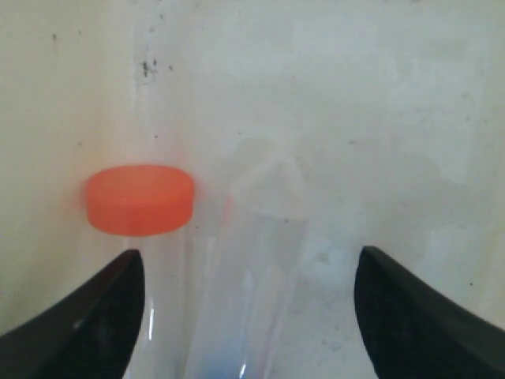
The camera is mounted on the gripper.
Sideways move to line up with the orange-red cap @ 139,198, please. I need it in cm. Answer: Best guess: 3 cm left.
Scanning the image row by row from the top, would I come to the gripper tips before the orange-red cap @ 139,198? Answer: No.
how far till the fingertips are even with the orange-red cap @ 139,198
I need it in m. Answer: The orange-red cap @ 139,198: 0.01 m.
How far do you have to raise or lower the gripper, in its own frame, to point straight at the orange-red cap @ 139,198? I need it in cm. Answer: You'd move 2 cm up.
